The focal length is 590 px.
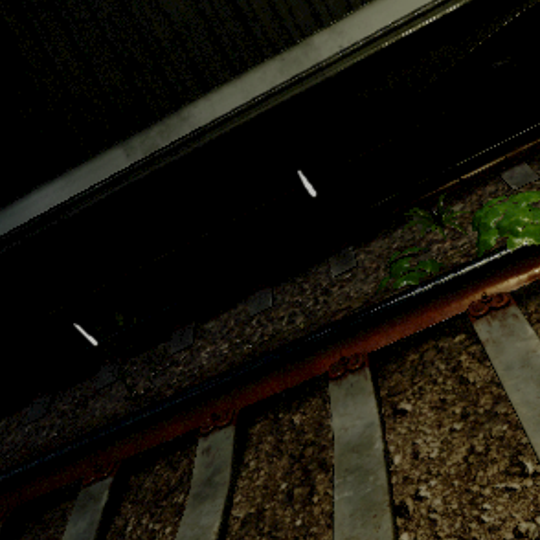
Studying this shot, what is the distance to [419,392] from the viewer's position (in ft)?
9.49

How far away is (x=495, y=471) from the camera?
2244 mm

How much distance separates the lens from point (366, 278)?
4565 millimetres

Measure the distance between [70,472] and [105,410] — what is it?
1344mm

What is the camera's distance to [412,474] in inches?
96.3

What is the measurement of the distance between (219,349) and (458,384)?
2432 millimetres

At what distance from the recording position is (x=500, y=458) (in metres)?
2.29

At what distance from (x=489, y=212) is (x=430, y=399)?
929 mm

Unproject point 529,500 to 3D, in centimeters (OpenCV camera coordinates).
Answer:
(84, 72, 207)

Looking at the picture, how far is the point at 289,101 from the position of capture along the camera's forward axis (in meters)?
4.67

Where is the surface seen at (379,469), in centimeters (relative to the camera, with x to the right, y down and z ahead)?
(43, 75, 250)

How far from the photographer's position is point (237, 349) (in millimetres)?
4722

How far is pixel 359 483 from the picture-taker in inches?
97.9

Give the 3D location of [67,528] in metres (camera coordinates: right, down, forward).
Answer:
(-1.04, 1.28, 3.34)

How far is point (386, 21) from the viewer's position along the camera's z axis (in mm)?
4394
